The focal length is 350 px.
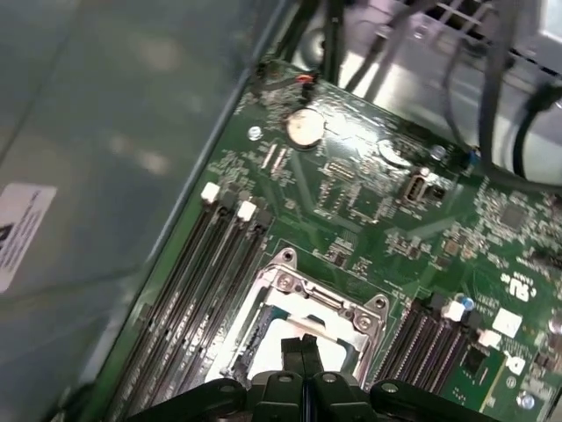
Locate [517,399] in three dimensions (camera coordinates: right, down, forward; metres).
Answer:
(0.128, 0.099, 0.185)

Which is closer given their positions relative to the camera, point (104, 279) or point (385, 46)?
point (104, 279)

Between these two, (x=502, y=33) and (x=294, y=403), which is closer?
(x=294, y=403)

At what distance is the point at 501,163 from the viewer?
7.90 inches

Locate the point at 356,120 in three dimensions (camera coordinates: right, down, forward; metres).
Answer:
(0.043, -0.052, 0.192)

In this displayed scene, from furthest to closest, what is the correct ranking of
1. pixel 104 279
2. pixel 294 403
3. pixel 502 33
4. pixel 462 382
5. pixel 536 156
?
pixel 536 156 > pixel 462 382 > pixel 104 279 > pixel 502 33 > pixel 294 403

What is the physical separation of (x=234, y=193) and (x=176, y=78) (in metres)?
0.07

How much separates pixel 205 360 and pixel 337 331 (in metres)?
0.07

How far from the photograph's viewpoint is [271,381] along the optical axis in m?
0.10

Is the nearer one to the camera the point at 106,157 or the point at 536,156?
the point at 106,157

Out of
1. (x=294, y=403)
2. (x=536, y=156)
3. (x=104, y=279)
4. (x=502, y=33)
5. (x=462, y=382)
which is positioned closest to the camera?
(x=294, y=403)

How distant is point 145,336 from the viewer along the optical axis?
0.19m

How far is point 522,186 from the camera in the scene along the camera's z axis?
0.18 metres

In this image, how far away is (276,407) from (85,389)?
0.493 ft

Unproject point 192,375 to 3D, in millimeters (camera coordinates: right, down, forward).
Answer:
(-47, 87, 188)

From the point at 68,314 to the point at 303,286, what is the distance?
4.23 inches

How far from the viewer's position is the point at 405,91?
0.21m

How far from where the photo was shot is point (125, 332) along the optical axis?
0.620 feet

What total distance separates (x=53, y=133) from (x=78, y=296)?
0.07m

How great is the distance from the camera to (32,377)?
12.9cm

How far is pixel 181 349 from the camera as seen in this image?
188mm

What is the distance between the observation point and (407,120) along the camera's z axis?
19.1cm

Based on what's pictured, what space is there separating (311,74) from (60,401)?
7.97 inches
